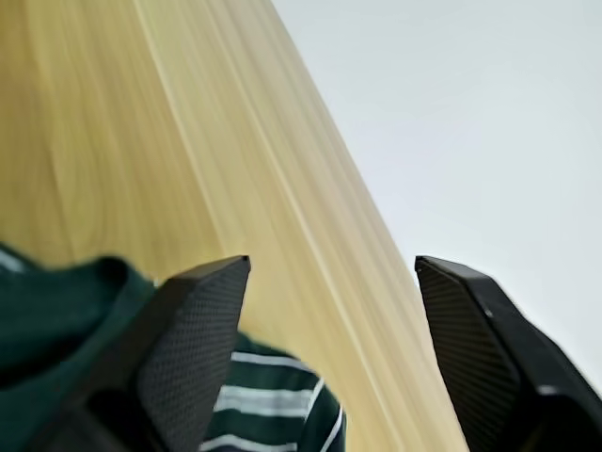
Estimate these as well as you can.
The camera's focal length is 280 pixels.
Report the point-to-point distance between the point at column 432, row 273 and the point at column 186, row 362. Use cm. 7.0cm
Less than 5cm between the lens and the point at column 193, row 391? No
What is the depth value of the point at column 181, row 286 (cm)? 6.7cm
Which has the larger depth value, the point at column 169, row 302 or the point at column 432, row 273? The point at column 432, row 273
